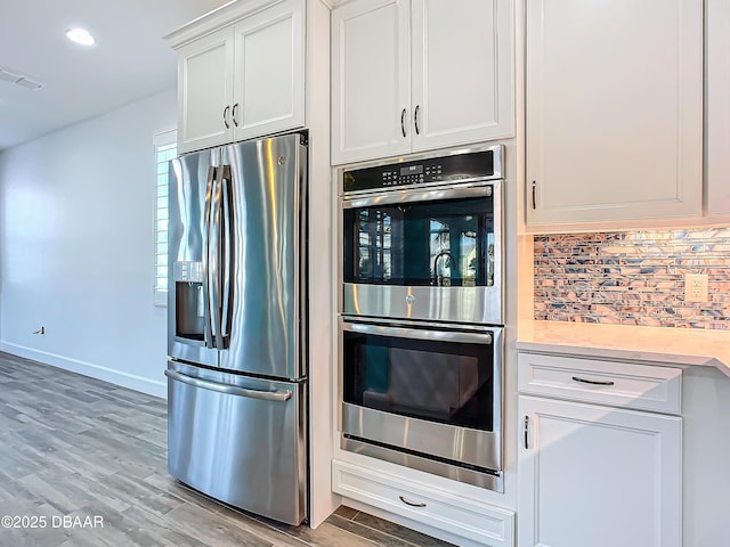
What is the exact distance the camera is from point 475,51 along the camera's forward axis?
5.42ft

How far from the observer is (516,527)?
5.16 feet

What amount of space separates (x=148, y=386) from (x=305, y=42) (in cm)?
342

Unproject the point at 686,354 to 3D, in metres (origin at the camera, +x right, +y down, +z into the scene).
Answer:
(1.04, 0.26, 1.31)

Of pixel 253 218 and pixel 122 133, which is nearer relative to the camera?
pixel 253 218

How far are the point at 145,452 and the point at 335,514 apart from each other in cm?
148

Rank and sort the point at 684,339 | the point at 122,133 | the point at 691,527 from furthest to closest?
the point at 122,133, the point at 684,339, the point at 691,527

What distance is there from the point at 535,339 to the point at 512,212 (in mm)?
508

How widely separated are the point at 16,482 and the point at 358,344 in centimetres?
217

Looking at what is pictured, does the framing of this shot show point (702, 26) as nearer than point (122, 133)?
Yes

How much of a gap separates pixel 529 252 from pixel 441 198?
617 millimetres

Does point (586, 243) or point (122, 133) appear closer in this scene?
point (586, 243)

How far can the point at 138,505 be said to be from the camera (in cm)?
209

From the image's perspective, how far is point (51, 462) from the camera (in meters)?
2.54

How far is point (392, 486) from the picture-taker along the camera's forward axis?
72.4 inches

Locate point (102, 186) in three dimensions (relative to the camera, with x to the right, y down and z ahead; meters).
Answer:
(-2.76, -0.92, 4.23)

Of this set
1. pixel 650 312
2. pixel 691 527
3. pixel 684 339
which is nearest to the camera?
pixel 691 527

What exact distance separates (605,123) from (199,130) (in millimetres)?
1976

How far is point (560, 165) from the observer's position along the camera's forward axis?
163 centimetres

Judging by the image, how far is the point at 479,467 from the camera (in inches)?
64.4

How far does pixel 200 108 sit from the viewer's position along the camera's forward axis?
2.22 metres

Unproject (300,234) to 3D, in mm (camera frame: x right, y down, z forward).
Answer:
(-297, -181, 1853)

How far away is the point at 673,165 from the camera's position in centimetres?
146
